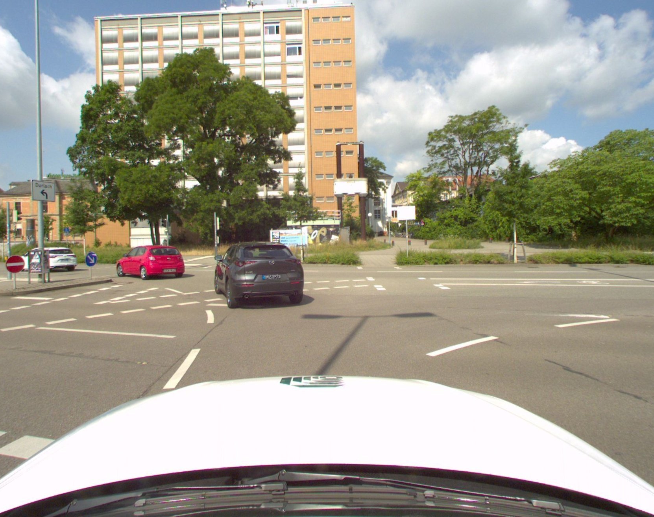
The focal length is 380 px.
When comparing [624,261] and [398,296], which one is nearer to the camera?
[398,296]

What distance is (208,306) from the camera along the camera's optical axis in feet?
30.1

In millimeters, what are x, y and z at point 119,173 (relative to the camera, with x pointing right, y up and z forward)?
(-17943, 7199, 31443)

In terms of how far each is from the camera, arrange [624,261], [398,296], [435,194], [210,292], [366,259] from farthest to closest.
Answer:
[435,194], [366,259], [624,261], [210,292], [398,296]

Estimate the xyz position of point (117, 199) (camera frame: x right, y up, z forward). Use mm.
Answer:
(-19483, 5410, 33931)

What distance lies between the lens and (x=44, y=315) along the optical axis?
7.98m

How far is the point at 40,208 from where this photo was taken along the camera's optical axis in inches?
2825

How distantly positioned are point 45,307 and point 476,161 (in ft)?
166

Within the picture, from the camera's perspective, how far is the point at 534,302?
9099 mm

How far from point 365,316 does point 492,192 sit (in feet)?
54.8

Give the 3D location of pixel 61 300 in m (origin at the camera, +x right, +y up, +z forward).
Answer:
(-7.68, -1.18, 10.68)

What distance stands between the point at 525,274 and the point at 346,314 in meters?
11.2

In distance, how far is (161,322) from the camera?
7.29 metres

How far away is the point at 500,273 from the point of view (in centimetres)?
1632

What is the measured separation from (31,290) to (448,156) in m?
50.7

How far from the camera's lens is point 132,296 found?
11.1 metres

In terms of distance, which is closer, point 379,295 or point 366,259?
point 379,295

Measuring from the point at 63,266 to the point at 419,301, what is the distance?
2065 cm

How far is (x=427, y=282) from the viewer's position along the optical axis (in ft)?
43.9

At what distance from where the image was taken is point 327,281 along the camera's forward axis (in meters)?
14.1

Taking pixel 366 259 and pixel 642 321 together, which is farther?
pixel 366 259

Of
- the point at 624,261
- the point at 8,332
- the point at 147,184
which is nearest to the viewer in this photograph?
the point at 8,332

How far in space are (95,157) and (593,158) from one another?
3838 centimetres
